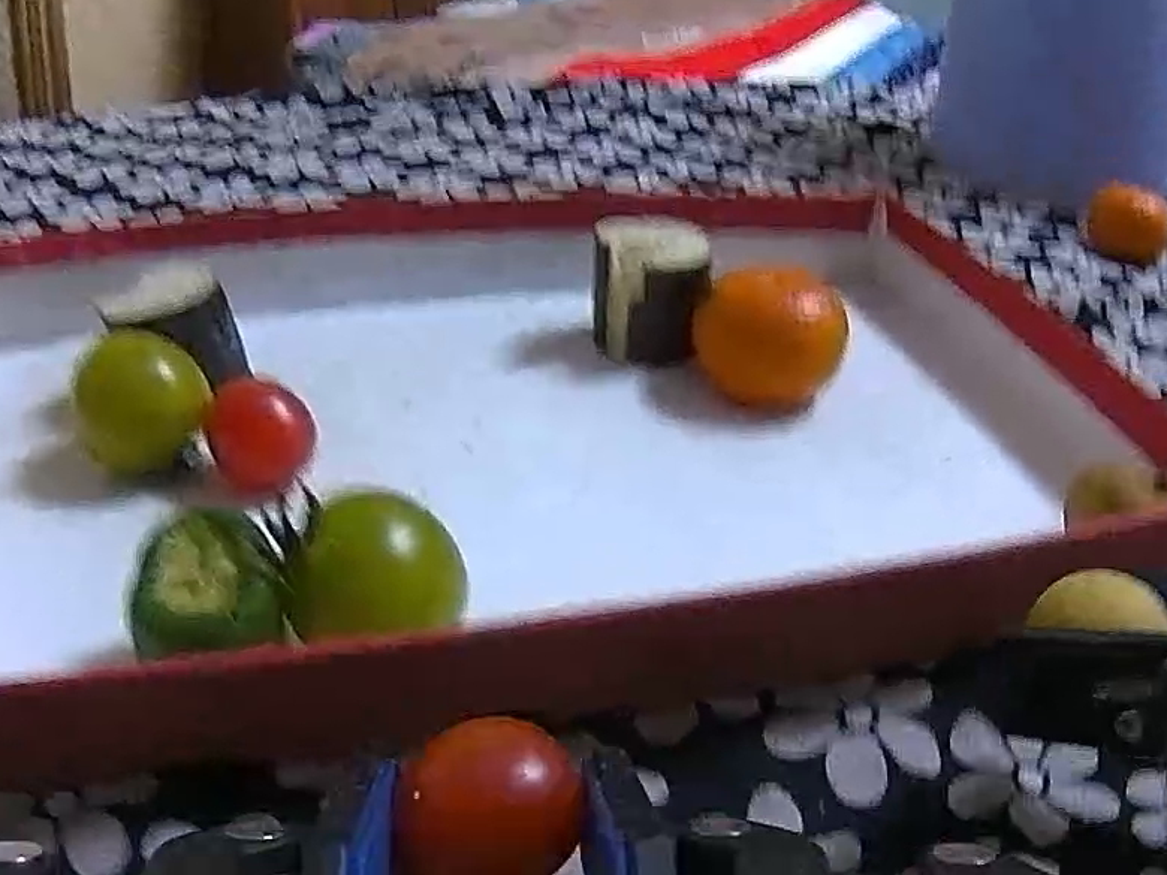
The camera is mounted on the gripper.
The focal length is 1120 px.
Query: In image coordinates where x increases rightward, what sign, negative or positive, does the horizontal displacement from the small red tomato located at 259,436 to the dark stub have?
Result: positive
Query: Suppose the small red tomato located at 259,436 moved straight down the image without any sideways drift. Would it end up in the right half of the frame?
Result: no
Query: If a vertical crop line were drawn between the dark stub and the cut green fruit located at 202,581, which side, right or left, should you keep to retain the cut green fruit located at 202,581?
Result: left
